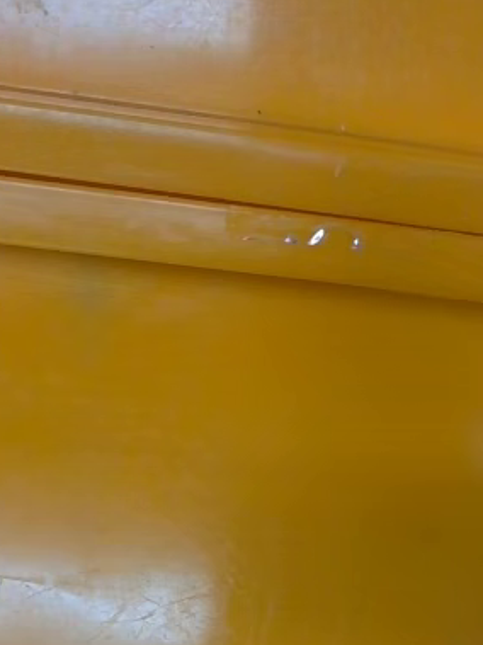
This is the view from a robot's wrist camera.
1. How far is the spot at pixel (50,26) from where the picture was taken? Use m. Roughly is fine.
I'd estimate 0.21 m.
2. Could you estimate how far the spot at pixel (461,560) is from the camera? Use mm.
Roughly 244 mm from the viewpoint.
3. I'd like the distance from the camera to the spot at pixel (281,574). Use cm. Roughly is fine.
Depth: 25 cm.
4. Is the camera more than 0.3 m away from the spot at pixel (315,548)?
no
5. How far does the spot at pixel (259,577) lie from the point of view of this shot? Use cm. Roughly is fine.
25 cm from the camera.
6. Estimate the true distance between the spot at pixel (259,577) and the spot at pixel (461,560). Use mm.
They're about 78 mm apart.
